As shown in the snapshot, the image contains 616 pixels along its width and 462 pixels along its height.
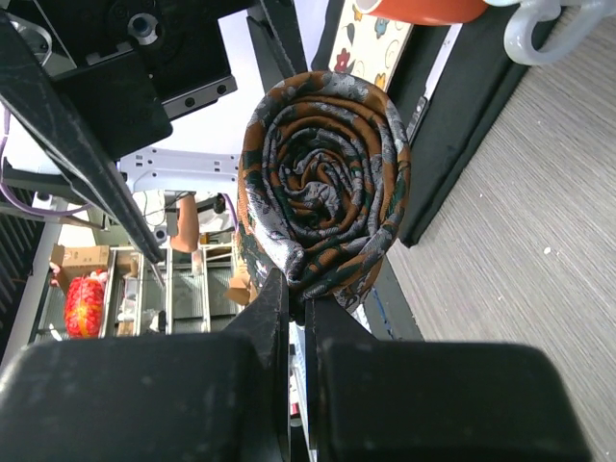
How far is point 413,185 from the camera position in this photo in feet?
1.372

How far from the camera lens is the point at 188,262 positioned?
14.514ft

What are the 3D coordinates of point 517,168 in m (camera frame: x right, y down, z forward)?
(0.166, -0.049, 0.299)

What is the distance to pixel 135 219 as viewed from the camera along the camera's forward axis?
5.98 inches

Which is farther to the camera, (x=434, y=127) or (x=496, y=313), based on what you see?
(x=434, y=127)

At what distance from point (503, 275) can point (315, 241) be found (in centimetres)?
25.3

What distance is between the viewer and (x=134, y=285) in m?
4.192

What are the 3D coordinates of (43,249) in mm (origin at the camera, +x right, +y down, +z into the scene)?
(-2870, 206, 4030)

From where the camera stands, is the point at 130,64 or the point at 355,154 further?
the point at 130,64

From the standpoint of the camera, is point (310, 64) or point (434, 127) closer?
point (434, 127)

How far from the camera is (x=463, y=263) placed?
0.361 m

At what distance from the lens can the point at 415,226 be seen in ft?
1.373

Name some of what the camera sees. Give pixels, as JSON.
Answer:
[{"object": "rolled tie", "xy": [322, 183]}]

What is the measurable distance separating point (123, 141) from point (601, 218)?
11.40 inches

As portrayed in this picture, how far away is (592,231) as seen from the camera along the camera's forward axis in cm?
24.4

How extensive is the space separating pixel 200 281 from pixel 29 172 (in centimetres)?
409.1

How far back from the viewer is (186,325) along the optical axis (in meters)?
4.085

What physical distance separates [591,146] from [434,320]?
228 millimetres
